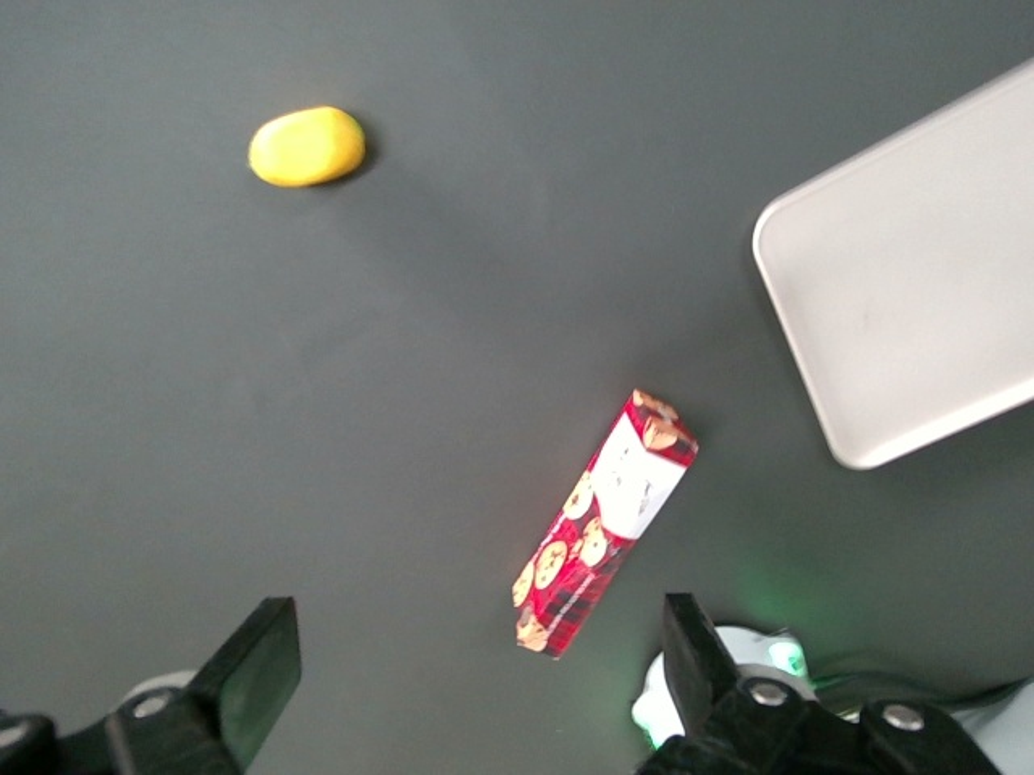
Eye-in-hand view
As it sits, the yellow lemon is 4 cm tall.
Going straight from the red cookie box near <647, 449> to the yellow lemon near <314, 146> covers 33 cm.
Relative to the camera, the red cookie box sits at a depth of 49 cm.
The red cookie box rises 9 cm from the table.
